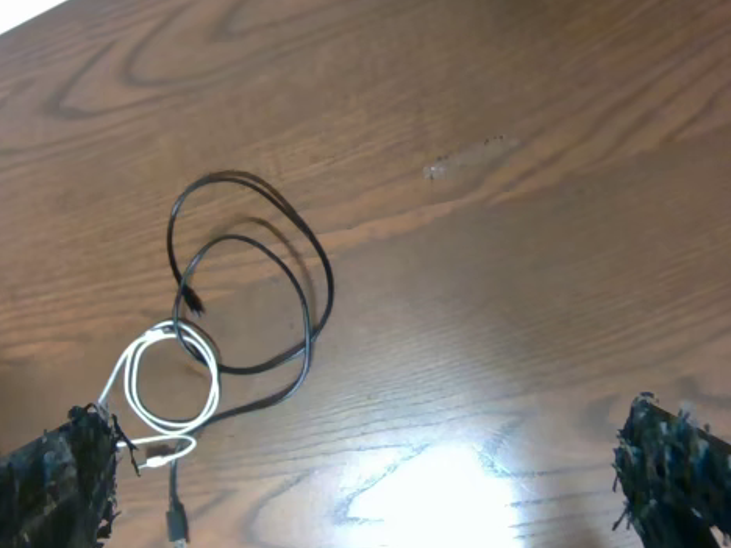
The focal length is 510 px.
the depth at the point at (335, 394)? A rough figure will do. Use a full sentence. The distance from the camera to the point at (335, 394) is 46 cm.
What's the camera depth reading for the point at (374, 306)? A rough figure will do. Use a full sentence. The point at (374, 306) sits 45 cm from the camera.
how far away is the point at (374, 306) from the point at (335, 394)
A rough figure will do. Use a full sentence. The straight-line distance between the point at (335, 394) and the point at (374, 306) is 9 cm.
From where the camera sits, does the point at (114, 183) lie nearer than the point at (566, 42)? No.
i need the depth for the point at (160, 436)
A rough figure will do. Use a full sentence. The distance between the lens and the point at (160, 436) is 49 cm.
How much distance separates the camera from the point at (191, 434)? A rough figure will do. Use a full sentence. The point at (191, 434) appears at a camera distance of 49 cm.
i need the depth for the point at (133, 88)
A rough figure will do. Use a full sentence. The point at (133, 88) appears at a camera distance of 50 cm.
